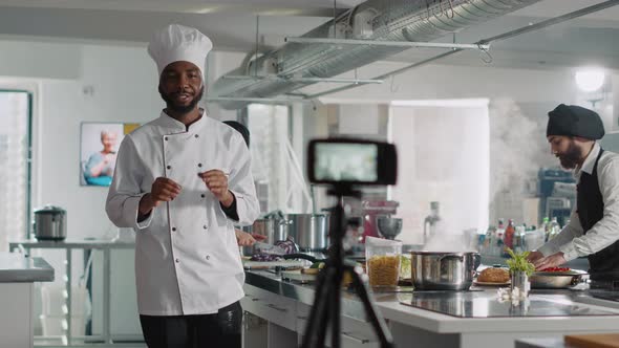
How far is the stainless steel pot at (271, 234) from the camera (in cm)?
613.7
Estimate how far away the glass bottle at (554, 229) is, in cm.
767.2
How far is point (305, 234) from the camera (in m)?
6.676
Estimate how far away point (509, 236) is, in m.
7.723
